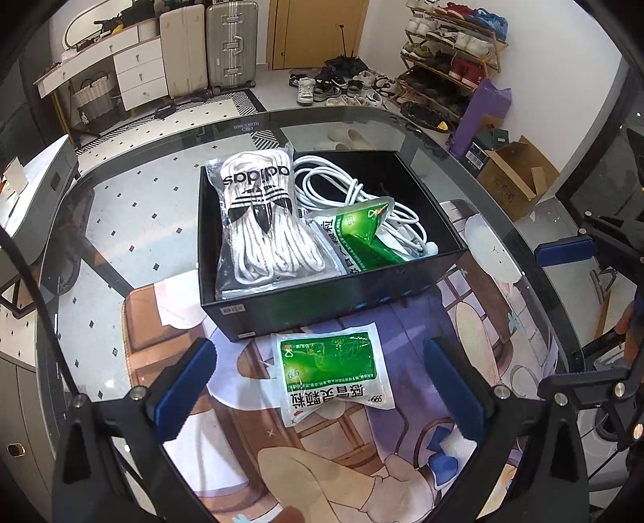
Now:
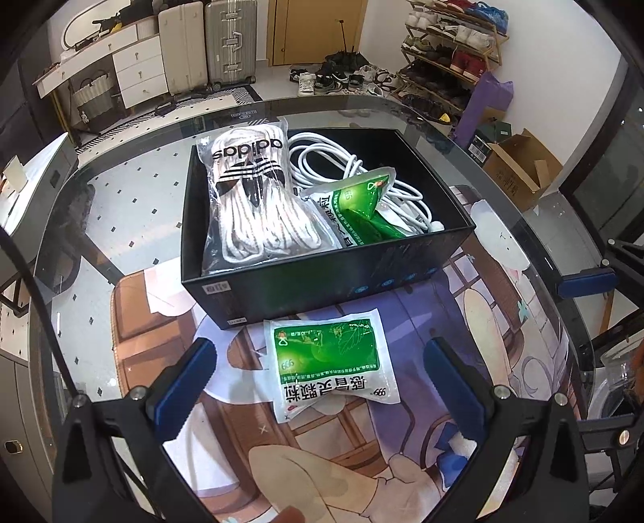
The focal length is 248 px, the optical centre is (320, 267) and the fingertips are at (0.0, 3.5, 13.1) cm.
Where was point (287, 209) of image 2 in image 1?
[294, 234]
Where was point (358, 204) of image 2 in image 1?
[358, 230]
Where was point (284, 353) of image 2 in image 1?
[290, 364]
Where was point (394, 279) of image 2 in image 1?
[391, 296]
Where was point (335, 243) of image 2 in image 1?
[338, 266]
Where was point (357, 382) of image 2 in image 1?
[356, 390]
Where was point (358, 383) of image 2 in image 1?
[356, 391]
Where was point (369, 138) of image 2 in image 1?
[370, 158]
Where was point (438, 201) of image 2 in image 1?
[434, 223]
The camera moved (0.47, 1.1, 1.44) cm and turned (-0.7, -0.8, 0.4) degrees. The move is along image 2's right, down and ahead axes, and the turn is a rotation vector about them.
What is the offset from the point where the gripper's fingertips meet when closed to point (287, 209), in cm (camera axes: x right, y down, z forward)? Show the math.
Same point in image 1: (294, 234)
Lens distortion: too large to triangulate
Depth: about 13.6 cm
Right of the camera = (x - centre x) * depth / focal length = (287 - 320) * 13.6 / 248 = -1.8 cm
Down from the camera = (y - centre y) * depth / focal length = (209 - 267) * 13.6 / 248 = -3.2 cm
From the fingertips = (right, down, depth) - fingertips = (-1.8, -3.2, 13.6) - (0.0, 3.5, 13.1) = (-1.8, -6.7, 0.5) cm
Between the fingers? no
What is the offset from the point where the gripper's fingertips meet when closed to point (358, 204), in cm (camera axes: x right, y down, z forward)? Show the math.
Same point in image 1: (358, 230)
Lens distortion: small
Without the rotation = (358, 230) rotated by (0.7, 0.8, -0.4) degrees = (361, 227)
Shift in y = 227 - 204 = 23 px
Pixels from centre = 227 - 267 = -40 px
Depth = (focal length * move down - pixels from centre * move ahead) / shift = (248 * 1.1 - (-40) * 1.44) / 23 = (272.8 - (-57.6)) / 23 = 330.4 / 23 = 14.4 cm
Right of the camera: about 2.3 cm
Down from the camera: about -3.8 cm
From the fingertips = (right, down, depth) - fingertips = (2.3, -3.8, 14.4) - (0.0, 3.5, 13.1) = (2.3, -7.3, 1.3) cm
Between the fingers? no
